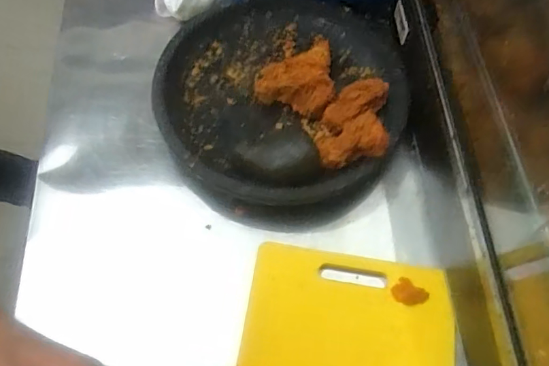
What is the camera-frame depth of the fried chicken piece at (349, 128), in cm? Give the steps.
Edge pixels: (350, 82), (349, 163)
Actual size parallel to the image plane ≈ 10.6 cm
Apparent size = √((350 - 349)² + (163 - 82)²) = 81 px
Focal length ≈ 500 px
Distance from the camera = focal length · actual size / apparent size = 500 · 10.6 / 81 = 65.4 cm
